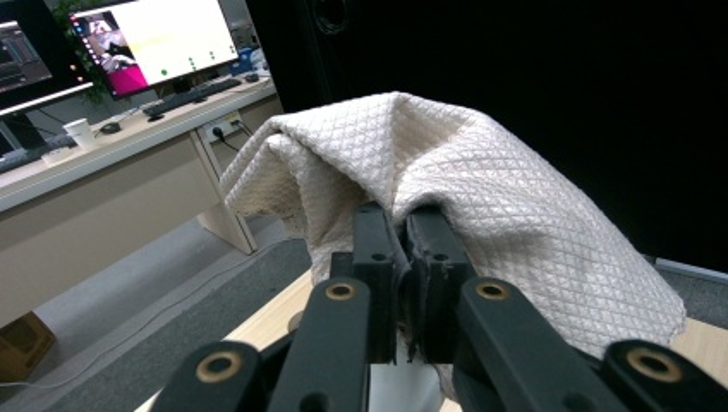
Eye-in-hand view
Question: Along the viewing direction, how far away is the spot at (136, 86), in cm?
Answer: It's about 166.9 centimeters away.

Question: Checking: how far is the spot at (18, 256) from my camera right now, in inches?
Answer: Close to 48.5 inches.

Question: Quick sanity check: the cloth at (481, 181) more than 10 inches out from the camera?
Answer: no

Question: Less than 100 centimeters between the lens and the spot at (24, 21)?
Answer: no

